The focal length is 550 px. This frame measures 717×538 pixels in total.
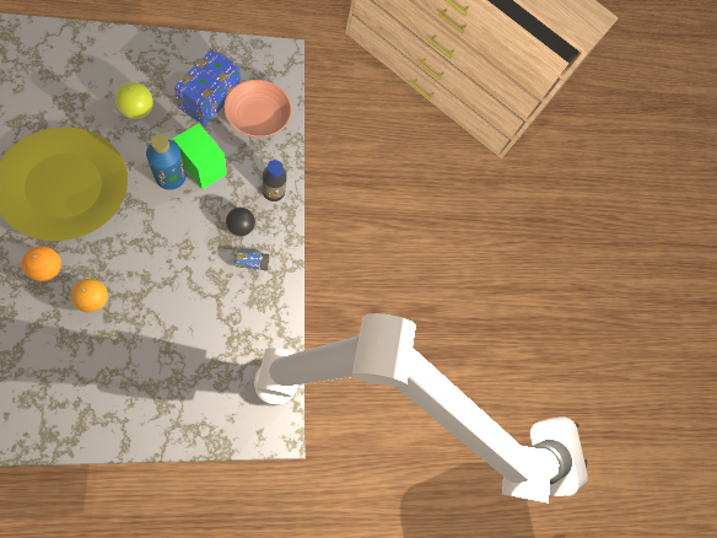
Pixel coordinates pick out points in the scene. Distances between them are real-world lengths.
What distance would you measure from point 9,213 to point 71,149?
0.562 ft

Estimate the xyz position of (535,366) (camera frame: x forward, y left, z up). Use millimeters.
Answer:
(1972, -628, -346)

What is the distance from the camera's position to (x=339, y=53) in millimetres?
2262

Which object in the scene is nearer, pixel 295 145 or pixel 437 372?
pixel 437 372

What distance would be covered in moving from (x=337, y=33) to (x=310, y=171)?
0.653 metres

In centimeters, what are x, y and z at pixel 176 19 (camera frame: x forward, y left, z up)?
(218.1, 72.1, 98.7)

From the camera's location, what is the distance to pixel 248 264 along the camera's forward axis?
105.2 centimetres

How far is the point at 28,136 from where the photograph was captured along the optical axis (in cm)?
106.8

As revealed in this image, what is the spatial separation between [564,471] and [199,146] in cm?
83.5

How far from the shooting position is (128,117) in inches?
43.83

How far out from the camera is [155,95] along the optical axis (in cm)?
116.4

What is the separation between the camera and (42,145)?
42.26 inches

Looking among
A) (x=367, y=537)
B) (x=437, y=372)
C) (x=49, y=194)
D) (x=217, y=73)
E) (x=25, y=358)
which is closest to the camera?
(x=437, y=372)

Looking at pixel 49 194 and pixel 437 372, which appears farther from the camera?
pixel 49 194

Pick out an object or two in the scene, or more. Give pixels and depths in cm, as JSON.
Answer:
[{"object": "battery", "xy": [252, 261], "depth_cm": 105.1}, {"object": "bottle", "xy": [274, 181], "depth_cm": 106.0}, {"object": "block", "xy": [201, 156], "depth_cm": 104.7}, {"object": "box", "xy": [206, 86], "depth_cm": 110.5}]

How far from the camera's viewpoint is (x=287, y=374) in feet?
2.576

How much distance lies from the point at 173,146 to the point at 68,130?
24.7cm

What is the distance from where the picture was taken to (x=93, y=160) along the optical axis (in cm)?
108.8
